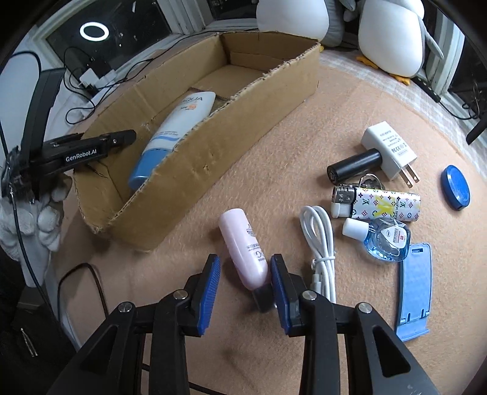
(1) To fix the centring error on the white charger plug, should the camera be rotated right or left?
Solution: right
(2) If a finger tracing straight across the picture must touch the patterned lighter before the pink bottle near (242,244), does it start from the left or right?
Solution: right
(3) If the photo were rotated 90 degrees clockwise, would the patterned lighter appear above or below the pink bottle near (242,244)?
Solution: below
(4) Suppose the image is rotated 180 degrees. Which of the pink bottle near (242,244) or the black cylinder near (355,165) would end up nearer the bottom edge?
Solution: the black cylinder
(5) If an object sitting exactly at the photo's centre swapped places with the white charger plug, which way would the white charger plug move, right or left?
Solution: left
